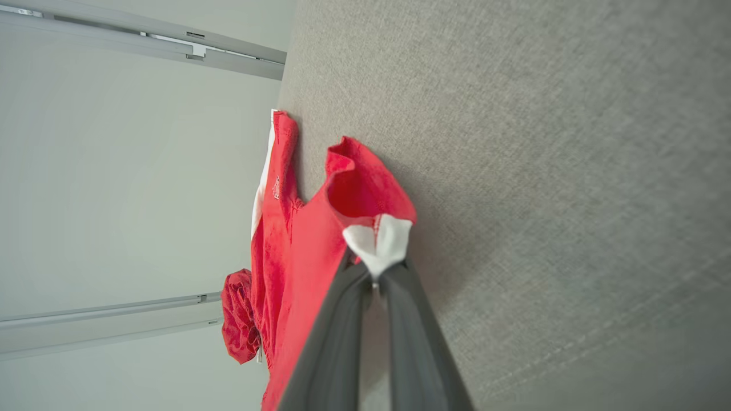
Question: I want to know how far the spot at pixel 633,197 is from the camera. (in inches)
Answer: 3.3 in.

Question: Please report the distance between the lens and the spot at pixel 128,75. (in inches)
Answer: 23.4 in.

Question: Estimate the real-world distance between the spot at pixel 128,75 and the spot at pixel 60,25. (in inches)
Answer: 5.2 in.

